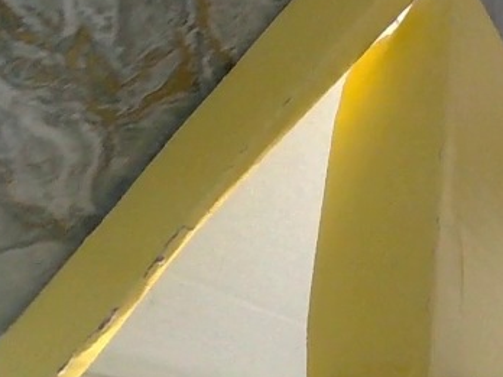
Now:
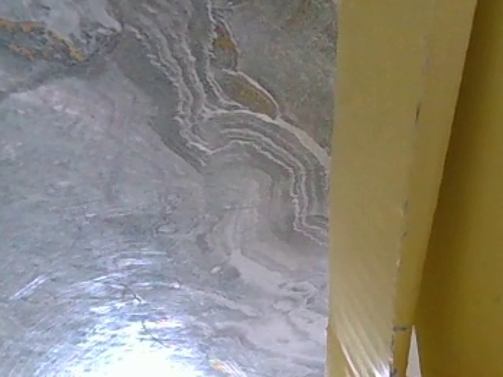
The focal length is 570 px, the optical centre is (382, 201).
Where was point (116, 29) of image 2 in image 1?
[91, 212]
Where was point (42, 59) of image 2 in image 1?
[38, 228]
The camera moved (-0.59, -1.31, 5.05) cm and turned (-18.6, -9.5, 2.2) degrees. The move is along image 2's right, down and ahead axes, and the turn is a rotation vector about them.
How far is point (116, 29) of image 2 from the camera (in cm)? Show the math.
In image 1: (91, 212)
Lens distortion: small
Corrected for the turn = (91, 212) rotated by (18.6, 9.5, -2.2) degrees = (190, 36)
Parallax in x = 190 − 116 = 74 px
Pixels from centre = 190 − 382 = -192 px
Depth = (focal length × move right − pixels from centre × move ahead) ÷ parallax = (570 × (-0.59) − (-192) × 5.05) ÷ 74 = (-336.3 − (-969.6)) ÷ 74 = 633.3 ÷ 74 = 8.6 cm
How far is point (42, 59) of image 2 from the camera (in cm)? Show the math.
In image 1: (38, 228)
Lens distortion: too large to triangulate
Estimated depth ≈ 8.4 cm
